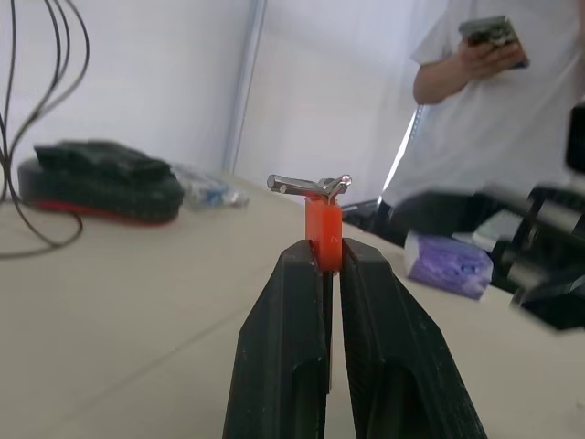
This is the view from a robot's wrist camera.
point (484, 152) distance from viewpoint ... 33.0 inches
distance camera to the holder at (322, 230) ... 3.5 inches
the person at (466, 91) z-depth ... 33.2 inches
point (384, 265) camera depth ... 3.1 inches
